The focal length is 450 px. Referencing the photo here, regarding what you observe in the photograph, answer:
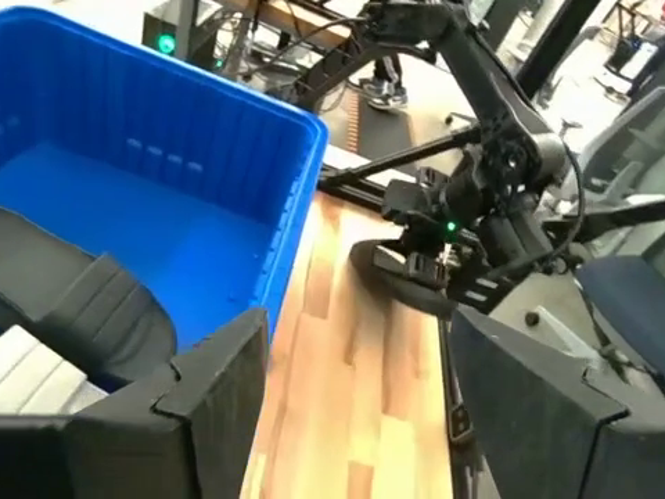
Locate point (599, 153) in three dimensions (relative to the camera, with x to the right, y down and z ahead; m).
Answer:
(1.478, -0.534, 2.489)

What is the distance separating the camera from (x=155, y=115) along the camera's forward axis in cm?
63.2

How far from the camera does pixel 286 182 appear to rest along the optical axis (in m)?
0.672

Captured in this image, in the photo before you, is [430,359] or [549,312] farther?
[549,312]

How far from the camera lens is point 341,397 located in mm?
577

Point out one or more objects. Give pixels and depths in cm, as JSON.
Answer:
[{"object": "slide", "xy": [408, 290], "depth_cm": 61.9}]

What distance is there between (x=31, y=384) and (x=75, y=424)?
0.386m

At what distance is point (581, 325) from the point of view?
2.492m

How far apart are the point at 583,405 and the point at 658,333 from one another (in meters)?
2.060

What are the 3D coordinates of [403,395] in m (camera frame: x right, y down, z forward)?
(0.098, 0.200, 0.614)

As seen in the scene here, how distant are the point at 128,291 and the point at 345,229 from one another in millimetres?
453

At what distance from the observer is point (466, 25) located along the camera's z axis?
0.551 m

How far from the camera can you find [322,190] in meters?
0.881

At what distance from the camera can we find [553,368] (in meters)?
0.074

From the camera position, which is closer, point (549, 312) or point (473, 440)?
point (473, 440)

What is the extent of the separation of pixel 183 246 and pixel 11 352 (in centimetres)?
30.8

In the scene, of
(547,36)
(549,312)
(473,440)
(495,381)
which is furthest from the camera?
(549,312)

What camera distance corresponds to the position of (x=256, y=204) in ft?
2.318
